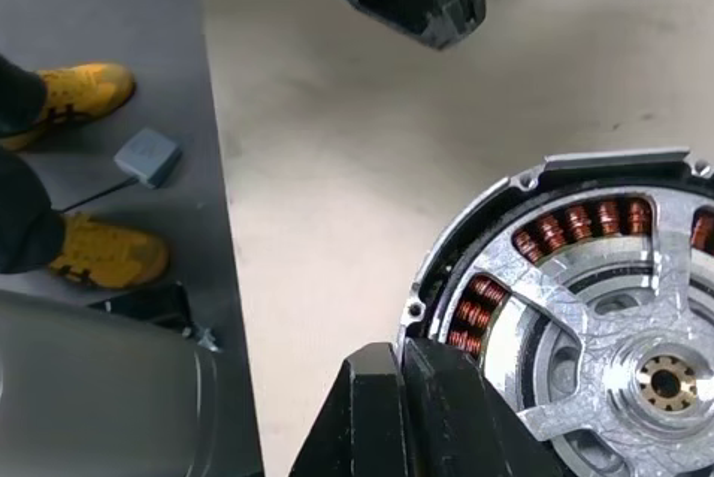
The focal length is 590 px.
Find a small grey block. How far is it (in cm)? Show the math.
Pixel: (145, 157)
Edges: (126, 142), (171, 171)
Size in pixels = √((171 - 126)² + (171 - 142)²) = 54 px
True size ≈ 7.8 cm
Depth = focal length × true size / size in pixels = 590 × 7.8 / 54 = 85.2 cm
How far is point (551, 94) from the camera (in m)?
0.15
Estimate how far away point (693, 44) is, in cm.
14.7
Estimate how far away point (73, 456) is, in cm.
22.9
